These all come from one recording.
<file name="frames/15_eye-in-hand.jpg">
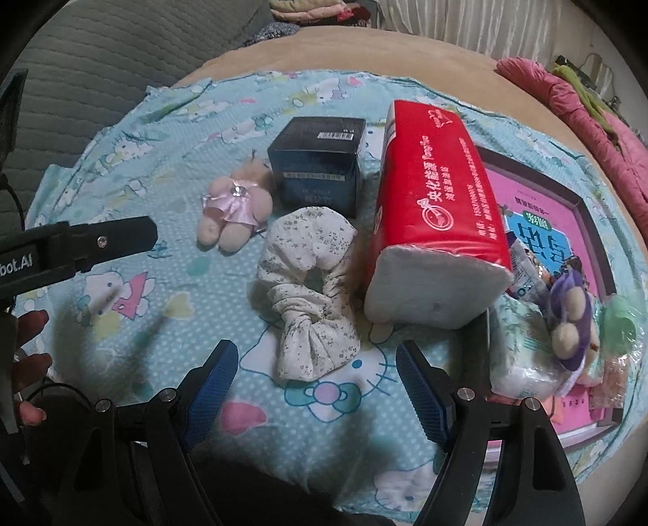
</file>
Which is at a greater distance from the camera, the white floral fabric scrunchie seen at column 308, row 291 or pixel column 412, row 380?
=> the white floral fabric scrunchie seen at column 308, row 291
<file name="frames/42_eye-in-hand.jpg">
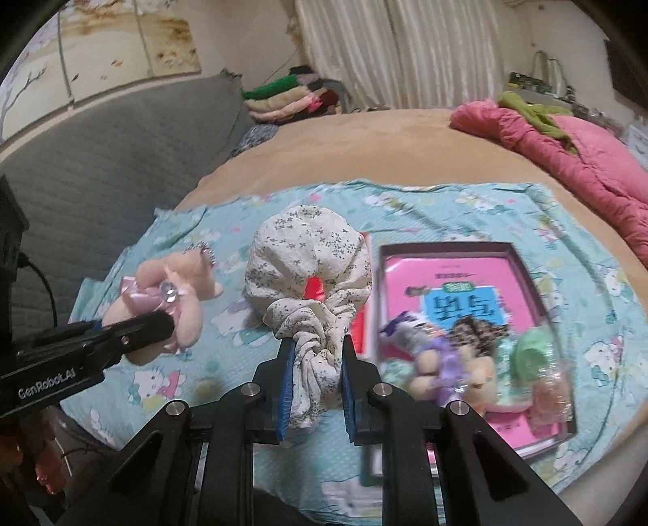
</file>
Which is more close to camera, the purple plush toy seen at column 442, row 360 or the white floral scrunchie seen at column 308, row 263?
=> the white floral scrunchie
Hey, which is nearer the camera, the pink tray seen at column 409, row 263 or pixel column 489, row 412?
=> pixel column 489, row 412
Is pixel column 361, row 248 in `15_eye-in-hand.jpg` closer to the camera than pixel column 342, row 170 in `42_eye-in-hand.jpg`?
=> yep
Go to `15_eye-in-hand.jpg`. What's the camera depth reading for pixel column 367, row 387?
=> 0.151 m
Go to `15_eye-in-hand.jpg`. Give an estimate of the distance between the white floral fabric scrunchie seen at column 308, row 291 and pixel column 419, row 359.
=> 0.079 m
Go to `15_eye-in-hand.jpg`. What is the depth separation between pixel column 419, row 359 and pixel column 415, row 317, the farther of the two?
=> 0.057 m
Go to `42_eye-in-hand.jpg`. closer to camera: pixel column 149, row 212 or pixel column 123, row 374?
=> pixel column 123, row 374
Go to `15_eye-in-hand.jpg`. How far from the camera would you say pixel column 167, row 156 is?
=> 0.297 m
